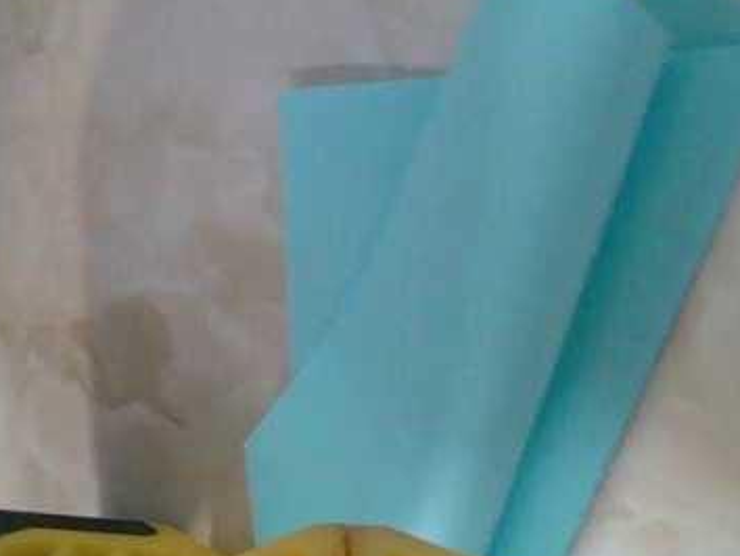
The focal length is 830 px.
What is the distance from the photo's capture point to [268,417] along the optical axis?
0.512 ft

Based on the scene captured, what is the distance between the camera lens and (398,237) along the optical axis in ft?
0.428

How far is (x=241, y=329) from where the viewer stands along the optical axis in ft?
0.518

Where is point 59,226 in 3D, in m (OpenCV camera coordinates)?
(-0.074, -0.012, 0.194)

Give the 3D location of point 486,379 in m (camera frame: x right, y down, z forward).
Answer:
(0.017, 0.015, 0.120)

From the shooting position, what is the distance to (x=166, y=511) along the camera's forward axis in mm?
181

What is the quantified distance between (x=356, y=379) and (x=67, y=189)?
9.3 cm

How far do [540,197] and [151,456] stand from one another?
0.369 feet

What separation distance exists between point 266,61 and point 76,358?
0.306 feet

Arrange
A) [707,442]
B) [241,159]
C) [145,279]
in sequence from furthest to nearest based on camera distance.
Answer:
[145,279]
[241,159]
[707,442]

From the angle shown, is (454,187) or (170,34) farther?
(170,34)

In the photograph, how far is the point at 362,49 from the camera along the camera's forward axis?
132mm

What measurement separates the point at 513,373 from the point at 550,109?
0.037 meters

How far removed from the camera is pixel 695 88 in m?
0.100

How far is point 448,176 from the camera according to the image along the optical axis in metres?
0.122

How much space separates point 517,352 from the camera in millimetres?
117

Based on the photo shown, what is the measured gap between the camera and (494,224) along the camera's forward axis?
0.382ft

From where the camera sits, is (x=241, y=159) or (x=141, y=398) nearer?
(x=241, y=159)

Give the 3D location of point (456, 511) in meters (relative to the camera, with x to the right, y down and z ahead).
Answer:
(0.013, 0.036, 0.127)

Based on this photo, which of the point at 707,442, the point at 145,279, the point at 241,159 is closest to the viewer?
the point at 707,442

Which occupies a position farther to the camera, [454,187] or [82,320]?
[82,320]

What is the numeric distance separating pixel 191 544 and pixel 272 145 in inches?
3.28

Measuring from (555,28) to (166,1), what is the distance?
0.086 m
